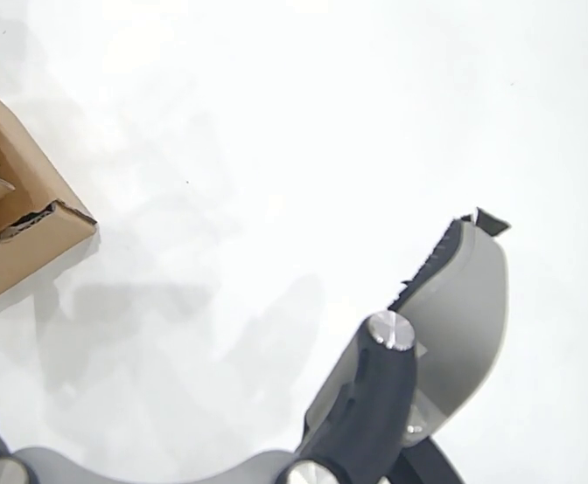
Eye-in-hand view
Tell me the depth offset from the spot at (7,335) to the spot at (318,388). Round it.

Something like 4 centimeters.

I'd like the distance from the camera to the spot at (523,126). Round it.

Roughly 26 centimeters.

How far does the camera sit from the spot at (420,425)? Round it.

Around 9 centimeters.

For my depth test, please say which of the spot at (465,153) and the spot at (136,261) is the farther object.

I think the spot at (465,153).

Let me check the distance from the spot at (465,153) to the spot at (7,335). Round it.

It's about 26 centimeters.

Measure how far the spot at (420,425) and the spot at (136,261) are from each other. Round it.

I get 15 centimeters.

Give an estimate of the distance between the spot at (523,126) and the spot at (318,388). Round it.

18 centimeters

